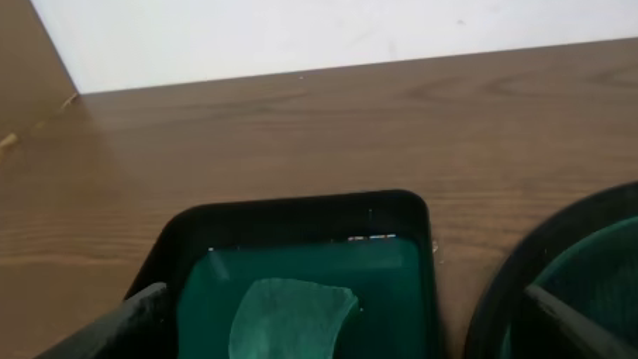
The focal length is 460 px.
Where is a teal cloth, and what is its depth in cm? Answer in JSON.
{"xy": [289, 338], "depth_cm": 24.8}
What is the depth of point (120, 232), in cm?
40.2
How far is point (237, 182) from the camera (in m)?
0.438
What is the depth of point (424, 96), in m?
0.512
